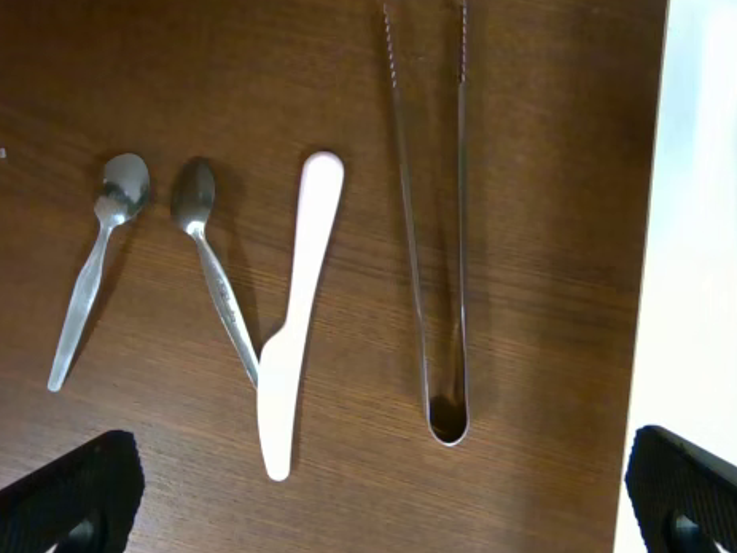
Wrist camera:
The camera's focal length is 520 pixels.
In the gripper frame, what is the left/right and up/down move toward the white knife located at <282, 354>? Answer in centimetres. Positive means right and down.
-5.6, 8.8
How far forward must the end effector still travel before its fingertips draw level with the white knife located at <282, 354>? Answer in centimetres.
15.9
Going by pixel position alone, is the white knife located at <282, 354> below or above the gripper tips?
above
